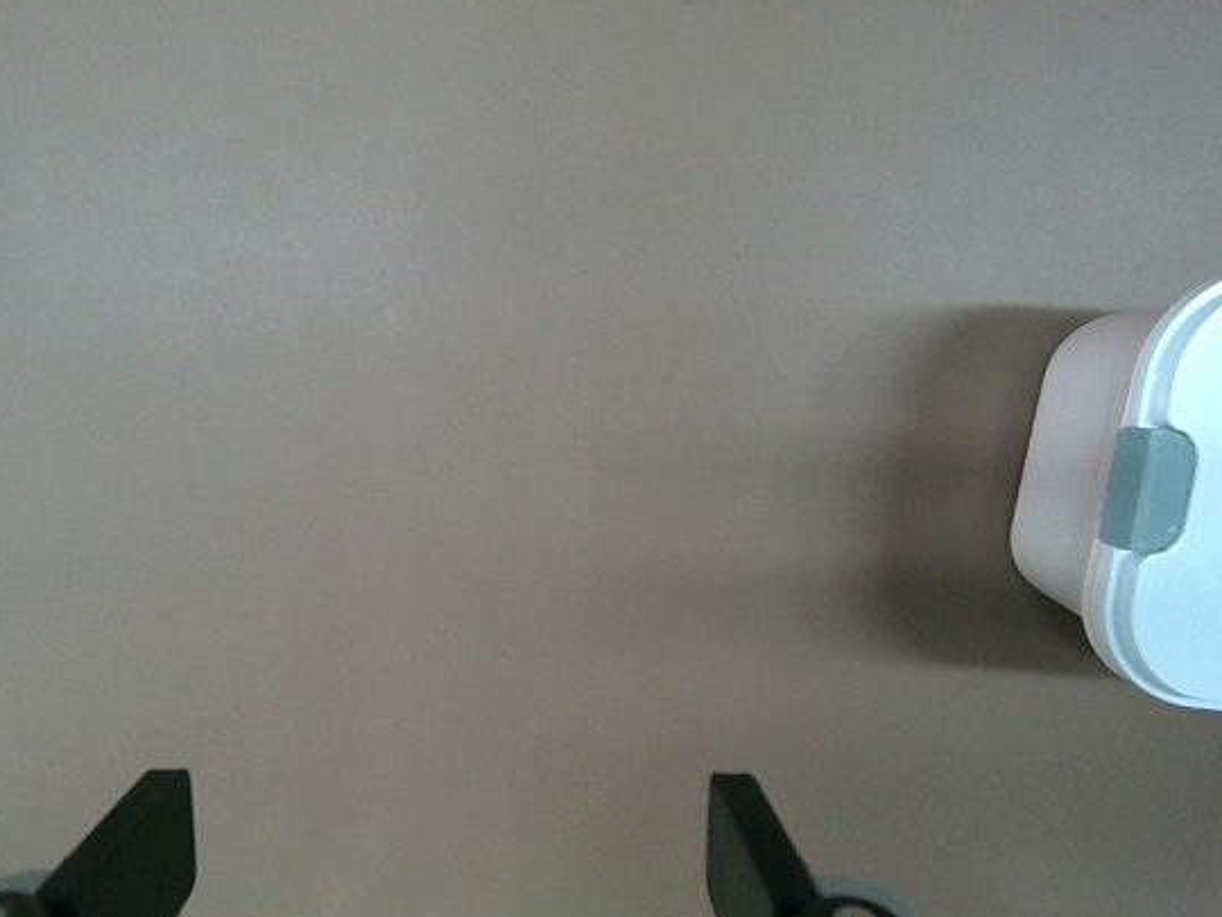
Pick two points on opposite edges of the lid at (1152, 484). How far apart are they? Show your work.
Physical span ≈ 19.9 cm
Opposite edges: (1152, 333), (1152, 693)
Span in the image = 693 - 333 = 360 px
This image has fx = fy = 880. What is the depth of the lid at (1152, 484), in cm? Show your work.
Distance from the camera = focal length * physical span / span in the image = 880 * 19.9 / 360 = 48.6 cm
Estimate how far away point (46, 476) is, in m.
0.63
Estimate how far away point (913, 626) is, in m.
0.63
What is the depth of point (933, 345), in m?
0.60
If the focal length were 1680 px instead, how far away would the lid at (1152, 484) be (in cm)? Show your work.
Distance from the camera = focal length * physical span / span in the image = 1680 * 19.9 / 360 = 92.9 cm
